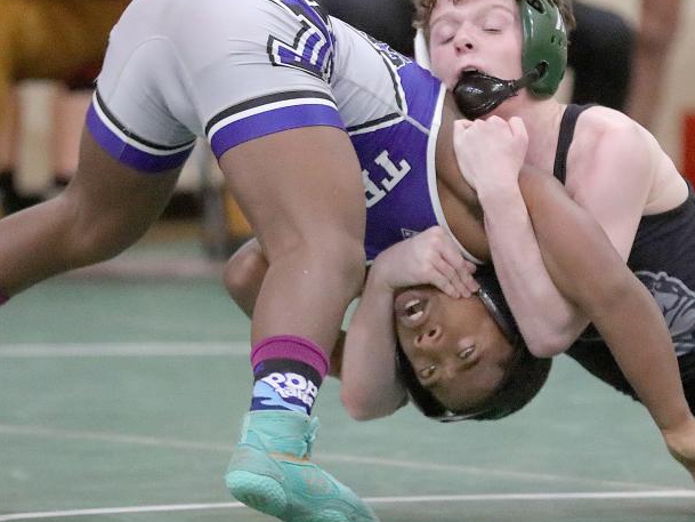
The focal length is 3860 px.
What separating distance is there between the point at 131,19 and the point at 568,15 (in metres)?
0.78

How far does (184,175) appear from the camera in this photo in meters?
18.1

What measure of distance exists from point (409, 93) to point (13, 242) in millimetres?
843

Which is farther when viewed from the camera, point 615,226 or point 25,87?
point 25,87

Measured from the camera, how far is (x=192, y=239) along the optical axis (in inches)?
671

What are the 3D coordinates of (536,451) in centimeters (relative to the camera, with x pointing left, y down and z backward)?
(-34, 34, -698)

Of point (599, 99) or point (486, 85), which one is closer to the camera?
point (486, 85)

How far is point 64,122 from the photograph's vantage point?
1633cm

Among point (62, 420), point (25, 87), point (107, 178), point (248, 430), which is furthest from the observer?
point (25, 87)

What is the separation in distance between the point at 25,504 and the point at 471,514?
26.9 inches

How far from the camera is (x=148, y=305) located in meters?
11.7

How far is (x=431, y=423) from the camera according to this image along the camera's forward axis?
7.68 meters

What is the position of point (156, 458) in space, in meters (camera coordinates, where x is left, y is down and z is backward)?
(0.33, 0.34, -6.73)

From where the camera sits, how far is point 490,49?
19.3 feet

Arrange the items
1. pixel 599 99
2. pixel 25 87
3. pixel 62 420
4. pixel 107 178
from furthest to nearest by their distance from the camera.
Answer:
pixel 25 87 → pixel 599 99 → pixel 62 420 → pixel 107 178

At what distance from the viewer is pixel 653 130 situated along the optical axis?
1637cm

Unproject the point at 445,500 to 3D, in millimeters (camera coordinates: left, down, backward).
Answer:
(-153, 375, -6036)

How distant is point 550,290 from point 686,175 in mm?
12511

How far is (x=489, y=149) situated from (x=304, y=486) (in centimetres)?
78

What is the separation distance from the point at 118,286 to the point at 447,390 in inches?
282

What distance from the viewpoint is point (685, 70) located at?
62.7 feet

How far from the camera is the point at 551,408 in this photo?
7.98 meters

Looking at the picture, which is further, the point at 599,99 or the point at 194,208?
the point at 194,208
